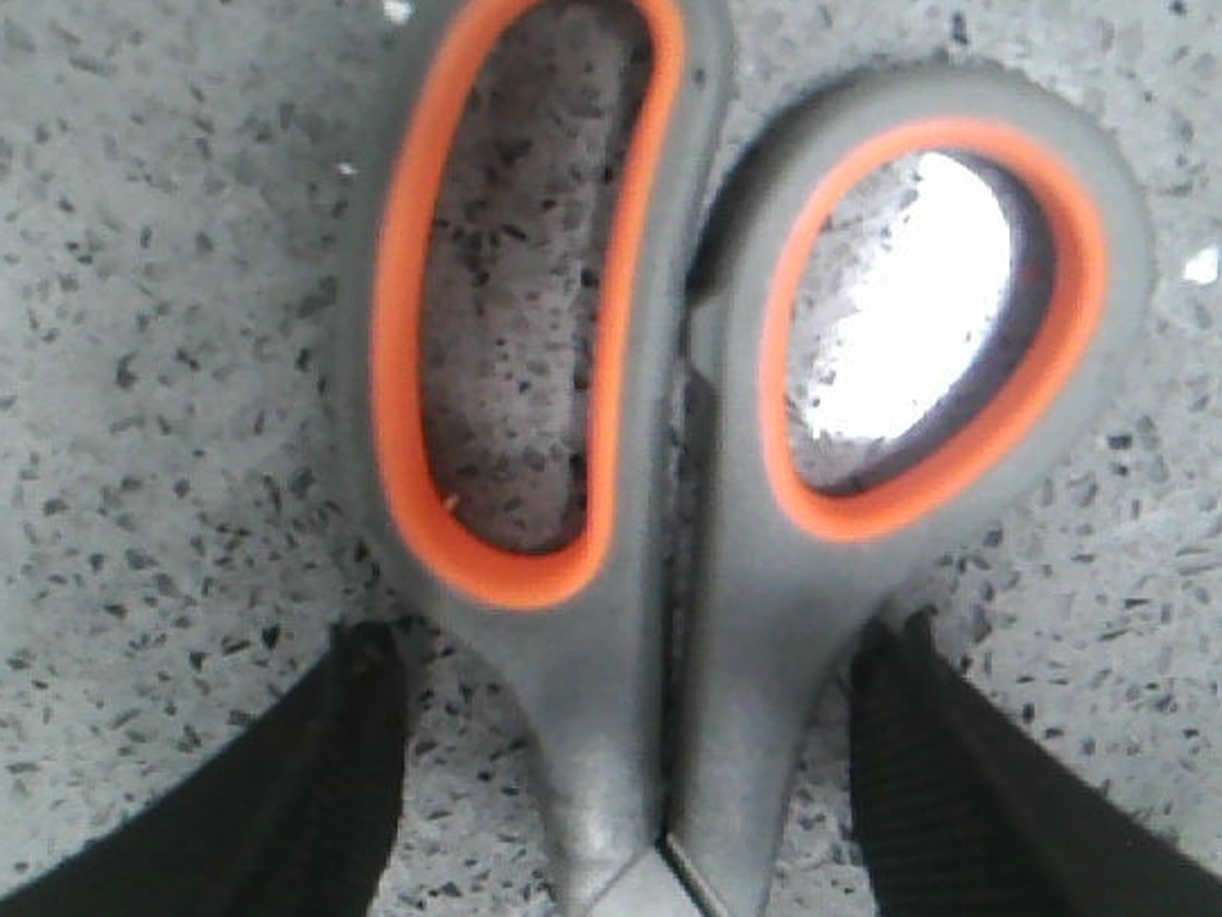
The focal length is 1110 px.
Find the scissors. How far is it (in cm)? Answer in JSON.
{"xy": [660, 854], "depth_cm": 12.4}
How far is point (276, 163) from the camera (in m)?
0.12
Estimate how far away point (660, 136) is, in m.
0.11
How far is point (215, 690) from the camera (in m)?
0.13
